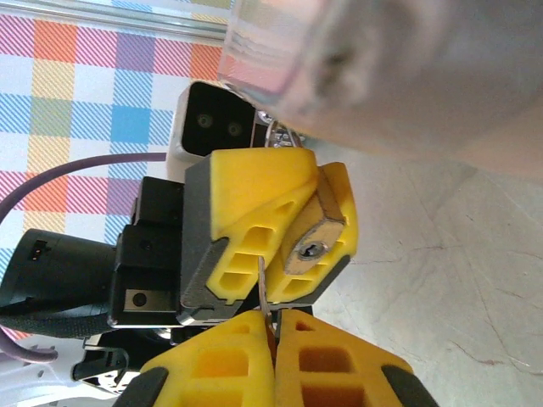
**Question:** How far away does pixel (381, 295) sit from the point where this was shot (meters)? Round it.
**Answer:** About 0.22 m from the camera.

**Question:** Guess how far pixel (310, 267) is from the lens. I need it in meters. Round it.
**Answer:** Somewhere near 0.12 m.

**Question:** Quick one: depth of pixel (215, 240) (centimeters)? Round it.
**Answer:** That's 11 cm.

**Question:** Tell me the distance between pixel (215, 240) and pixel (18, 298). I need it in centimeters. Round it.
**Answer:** Roughly 14 cm.

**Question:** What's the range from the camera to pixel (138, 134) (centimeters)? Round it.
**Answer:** Roughly 80 cm.

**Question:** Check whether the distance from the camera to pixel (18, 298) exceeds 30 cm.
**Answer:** no

